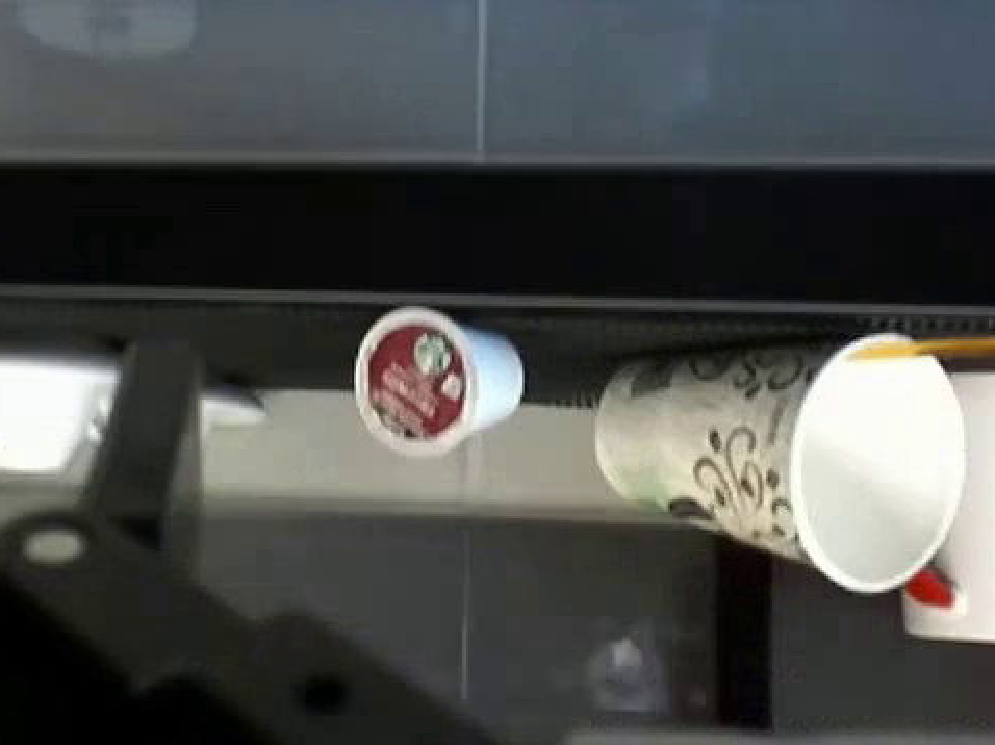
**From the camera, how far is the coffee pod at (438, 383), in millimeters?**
roughly 512 mm

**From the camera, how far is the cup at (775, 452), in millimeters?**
roughly 507 mm

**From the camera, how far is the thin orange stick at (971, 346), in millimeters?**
roughly 513 mm

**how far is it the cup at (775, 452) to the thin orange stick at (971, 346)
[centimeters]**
roughly 7.6 cm

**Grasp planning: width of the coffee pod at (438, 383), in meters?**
roughly 0.057 m

